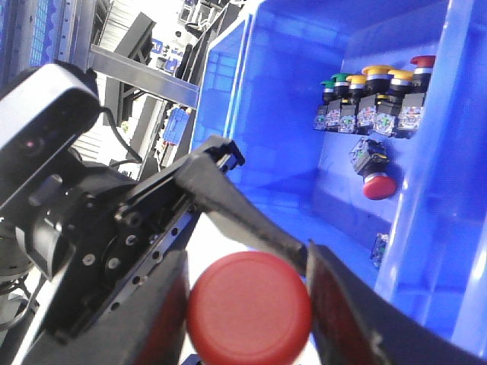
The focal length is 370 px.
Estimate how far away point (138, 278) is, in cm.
18.8
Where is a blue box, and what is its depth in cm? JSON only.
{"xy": [268, 64], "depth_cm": 58.0}
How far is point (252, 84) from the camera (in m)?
0.580
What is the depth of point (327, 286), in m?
0.093
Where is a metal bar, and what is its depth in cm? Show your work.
Pixel: (164, 87)
Endpoints: (139, 87), (147, 67)
Apparent span = sqrt((147 - 139)^2 + (87 - 67)^2) = 22 px
Physical span ≈ 6.1 cm
Distance = focal length * physical span / apparent span = 370 * 6.1 / 22 = 102.6 cm
